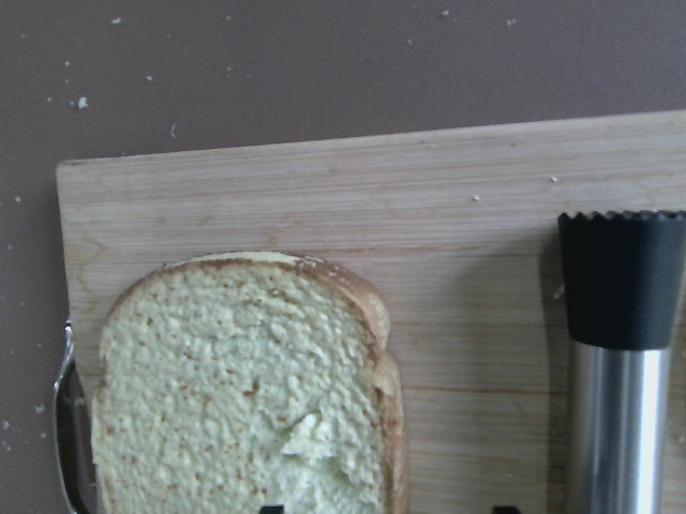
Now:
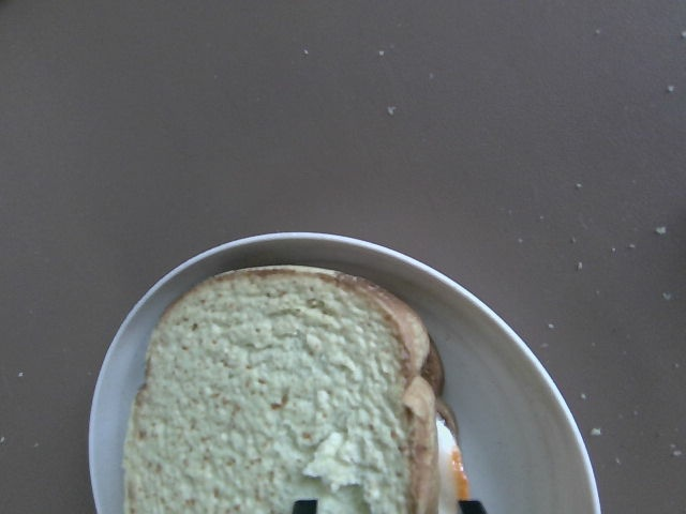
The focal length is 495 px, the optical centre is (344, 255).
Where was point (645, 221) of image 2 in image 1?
[10, 185]
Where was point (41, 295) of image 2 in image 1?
out of view
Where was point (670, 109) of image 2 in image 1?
[44, 112]
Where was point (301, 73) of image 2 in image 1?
out of view
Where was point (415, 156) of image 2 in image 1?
out of view
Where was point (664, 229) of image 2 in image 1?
[18, 196]
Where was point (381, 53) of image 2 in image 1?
out of view
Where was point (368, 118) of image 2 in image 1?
out of view
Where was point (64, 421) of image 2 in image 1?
out of view
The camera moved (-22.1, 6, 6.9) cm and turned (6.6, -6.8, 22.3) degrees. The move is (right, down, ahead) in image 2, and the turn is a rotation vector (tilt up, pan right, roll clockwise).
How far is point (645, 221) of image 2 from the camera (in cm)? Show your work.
In image 1: (10, 185)
Lens distortion: small
Without the rotation = (10, 185) rotated by (-6.6, 6.8, -22.3) degrees = (96, 356)
Parallax in x = 96 - 645 = -549 px
Pixels from centre = 96 - 344 = -248 px
Depth = (focal length * move right - pixels from centre * move ahead) / parallax = (495 * (-22.1) - (-248) * 6.9) / (-549) = (-10939.5 - (-1711.2)) / (-549) = -9228.3 / (-549) = 16.8 cm
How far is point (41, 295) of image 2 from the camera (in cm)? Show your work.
In image 1: out of view, so can't triangulate
Depth by eye ~ 25.4 cm
